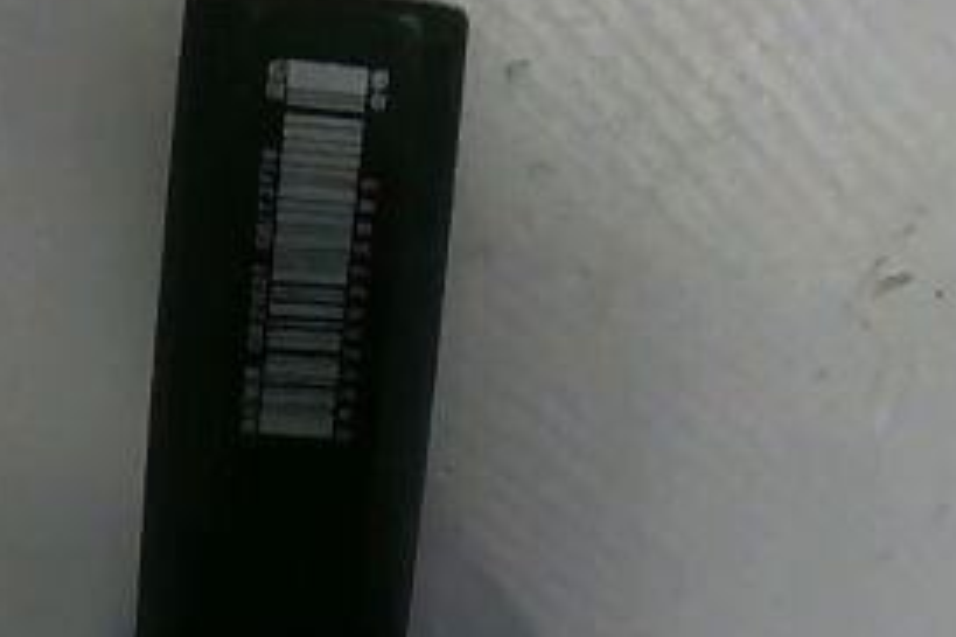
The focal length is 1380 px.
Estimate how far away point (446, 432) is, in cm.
14.1
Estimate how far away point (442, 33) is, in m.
0.116
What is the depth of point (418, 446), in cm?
12.9
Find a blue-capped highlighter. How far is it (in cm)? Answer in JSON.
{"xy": [320, 99], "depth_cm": 11.4}
